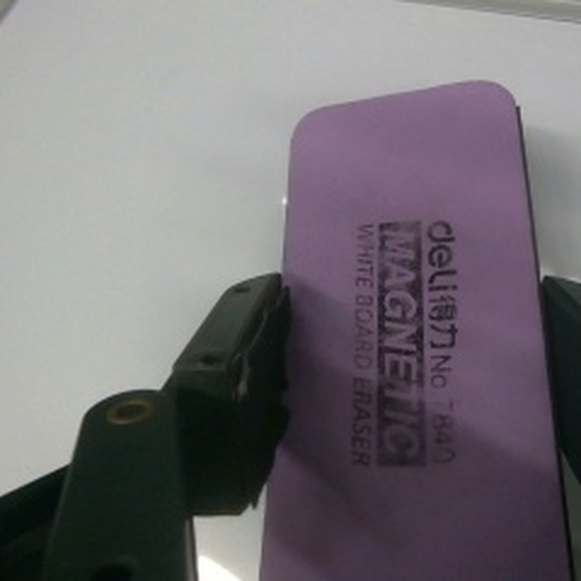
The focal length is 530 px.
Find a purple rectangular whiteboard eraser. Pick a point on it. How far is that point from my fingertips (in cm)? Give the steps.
Where the fingertips would meet: pixel (399, 321), depth ≈ 11.2 cm
Purple rectangular whiteboard eraser: pixel (412, 495), depth ≈ 7.8 cm
Ahead = object depth - fingertip depth = 7.8 - 11.2 = -3.4 cm
Right of the fingertips ≈ -0.1 cm
Down from the fingertips ≈ 2.4 cm
Straight-line distance = sqrt(ahead^2 + right^2 + down^2) = sqrt((-3.4)^2 + (-0.1)^2 + 2.4^2) = 4.2 cm
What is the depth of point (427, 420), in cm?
8.1
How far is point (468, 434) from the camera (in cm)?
7.9
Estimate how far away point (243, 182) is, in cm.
15.5
